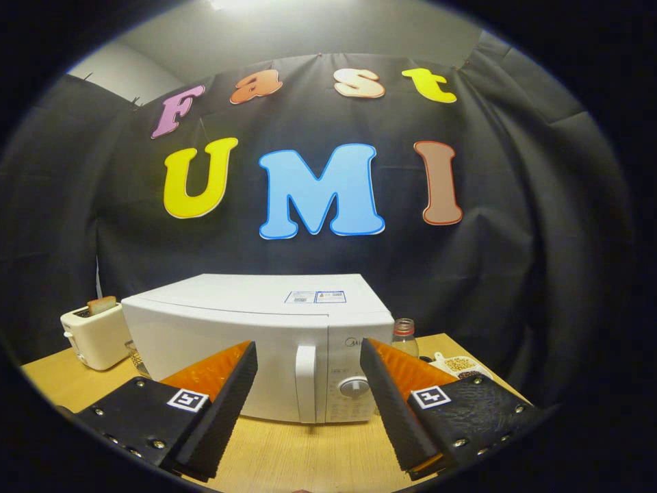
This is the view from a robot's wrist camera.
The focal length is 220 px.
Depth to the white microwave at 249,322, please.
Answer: 21.4 cm.
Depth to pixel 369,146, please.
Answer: 59.0 cm.
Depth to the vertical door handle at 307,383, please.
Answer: 19.9 cm.
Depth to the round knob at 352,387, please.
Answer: 21.5 cm.
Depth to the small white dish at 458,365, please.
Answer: 37.4 cm.
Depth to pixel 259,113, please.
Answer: 63.6 cm.
